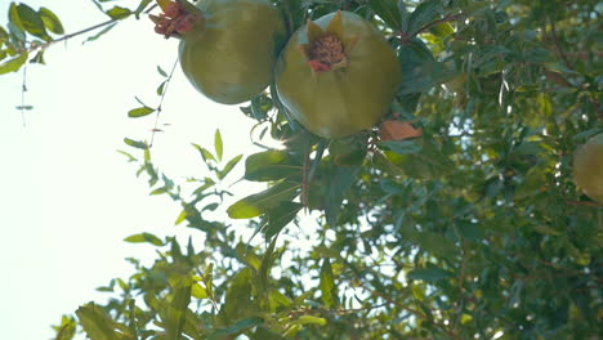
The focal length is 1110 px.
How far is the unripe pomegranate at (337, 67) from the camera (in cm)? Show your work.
Edges: (337, 11), (337, 138)
True size: about 7.9 cm
Size in the image = 138 - 11 = 127 px
Depth = focal length * true size / size in the image = 1110 * 7.9 / 127 = 69.0 cm
